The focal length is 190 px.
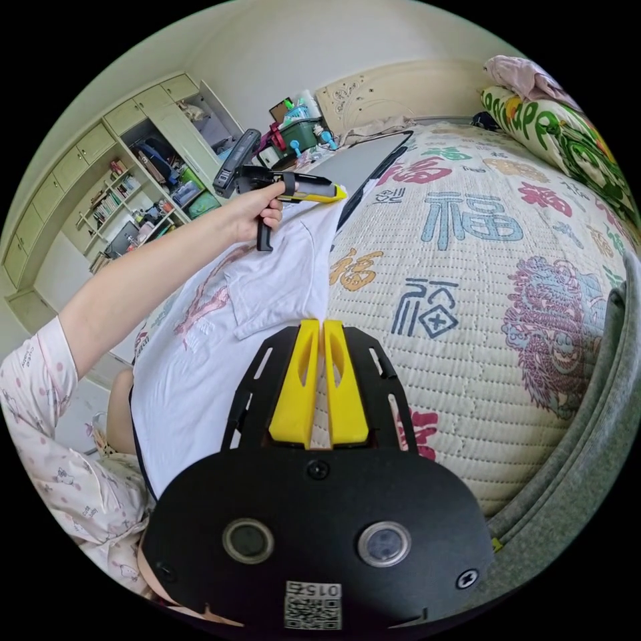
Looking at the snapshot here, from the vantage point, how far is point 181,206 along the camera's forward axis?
2124 mm

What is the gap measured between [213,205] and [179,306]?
2972 millimetres

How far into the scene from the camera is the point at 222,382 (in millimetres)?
278

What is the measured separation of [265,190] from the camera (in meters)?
0.307

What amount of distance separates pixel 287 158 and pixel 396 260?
262.5 cm

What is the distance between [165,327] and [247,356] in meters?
0.572

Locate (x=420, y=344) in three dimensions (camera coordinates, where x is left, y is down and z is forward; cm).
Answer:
(-10.8, 2.0, 19.2)

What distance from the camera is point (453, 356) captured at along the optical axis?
6.67 inches

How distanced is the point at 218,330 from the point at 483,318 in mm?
445

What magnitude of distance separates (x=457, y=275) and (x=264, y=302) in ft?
1.023

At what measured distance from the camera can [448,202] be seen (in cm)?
29.1

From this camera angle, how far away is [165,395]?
0.346 metres

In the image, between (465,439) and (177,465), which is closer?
(465,439)

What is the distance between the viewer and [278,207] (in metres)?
0.347

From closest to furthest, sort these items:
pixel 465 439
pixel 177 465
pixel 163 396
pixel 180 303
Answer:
1. pixel 465 439
2. pixel 177 465
3. pixel 163 396
4. pixel 180 303

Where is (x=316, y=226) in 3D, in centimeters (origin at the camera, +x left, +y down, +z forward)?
(1.5, -22.9, 40.1)

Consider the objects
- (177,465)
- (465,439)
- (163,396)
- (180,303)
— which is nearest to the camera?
(465,439)

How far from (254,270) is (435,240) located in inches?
14.56

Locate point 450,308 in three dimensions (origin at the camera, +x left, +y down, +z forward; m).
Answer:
(-0.153, -0.022, 0.196)

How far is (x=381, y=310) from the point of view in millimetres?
236

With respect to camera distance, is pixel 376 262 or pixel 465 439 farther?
pixel 376 262

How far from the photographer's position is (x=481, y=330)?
0.165 metres

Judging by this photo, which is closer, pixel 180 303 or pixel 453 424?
pixel 453 424
